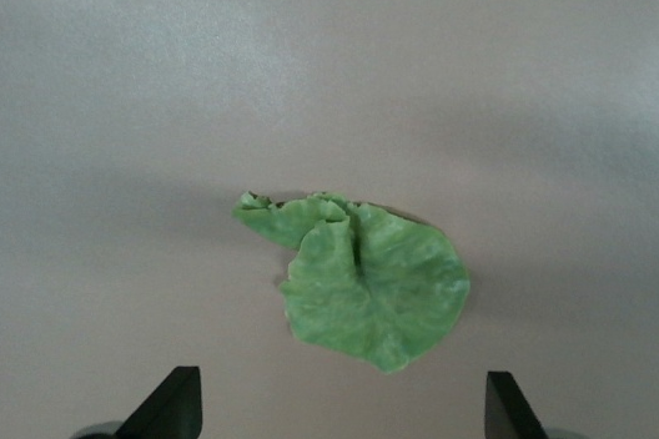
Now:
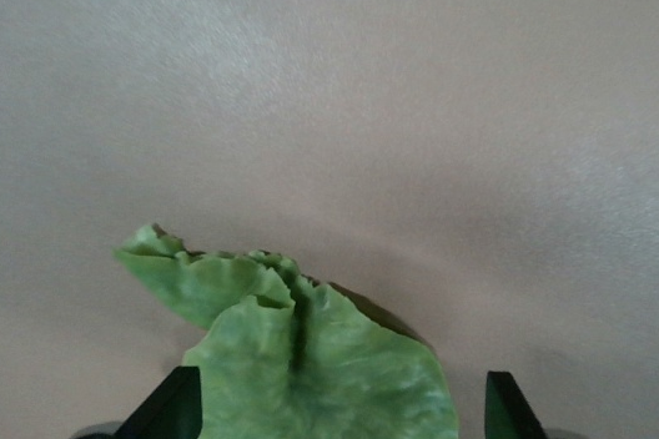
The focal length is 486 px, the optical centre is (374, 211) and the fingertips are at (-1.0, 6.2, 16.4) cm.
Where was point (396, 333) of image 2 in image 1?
[416, 223]
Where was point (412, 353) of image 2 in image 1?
[429, 235]
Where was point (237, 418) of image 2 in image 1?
[328, 300]
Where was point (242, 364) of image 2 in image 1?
[325, 262]
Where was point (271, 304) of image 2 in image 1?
[335, 221]
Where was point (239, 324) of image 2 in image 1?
[317, 240]
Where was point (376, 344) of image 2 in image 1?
[405, 233]
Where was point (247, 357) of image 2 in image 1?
[327, 257]
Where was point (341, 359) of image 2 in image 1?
[385, 247]
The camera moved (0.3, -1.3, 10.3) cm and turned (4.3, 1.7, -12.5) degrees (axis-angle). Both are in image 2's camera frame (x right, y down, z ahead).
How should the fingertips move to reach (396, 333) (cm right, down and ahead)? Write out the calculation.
Same point in image 1: (416, 223)
Lens distortion: small
Corrected for the turn = (416, 223) rotated by (-4.3, -1.7, 12.5) degrees = (394, 267)
Parallax in y = 267 - 333 = -66 px
Pixels from centre = 267 - 211 = 56 px
Depth = (focal length · move down - pixels from centre · move ahead) / parallax = (486 · (-1.3) - 56 · 10.3) / (-66) = (-631.8 - 576.8) / (-66) = -1208.6 / (-66) = 18.3 cm
Right of the camera = (x - centre x) · depth / focal length = (396 - 374) · 18.3 / 486 = 0.8 cm
Down from the camera = (y - centre y) · depth / focal length = (333 - 211) · 18.3 / 486 = 4.6 cm
From the fingertips = (right, down, depth) - fingertips = (0.8, 4.6, 18.3) - (-1.0, 6.2, 16.4) = (1.8, -1.6, 1.9) cm
Is that point where the fingertips would close? no
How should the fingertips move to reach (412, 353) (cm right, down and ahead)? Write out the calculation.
Same point in image 1: (429, 235)
Lens distortion: small
Corrected for the turn = (429, 235) rotated by (-4.3, -1.7, 12.5) degrees = (404, 281)
Parallax in y = 281 - 353 = -72 px
Pixels from centre = 281 - 211 = 70 px
Depth = (focal length · move down - pixels from centre · move ahead) / parallax = (486 · (-1.3) - 70 · 10.3) / (-72) = (-631.8 - 721) / (-72) = -1352.8 / (-72) = 18.8 cm
Right of the camera = (x - centre x) · depth / focal length = (412 - 374) · 18.8 / 486 = 1.5 cm
Down from the camera = (y - centre y) · depth / focal length = (353 - 211) · 18.8 / 486 = 5.5 cm
From the fingertips = (right, down, depth) - fingertips = (1.5, 5.5, 18.8) - (-1.0, 6.2, 16.4) = (2.5, -0.7, 2.4) cm
Is that point where the fingertips would close? no
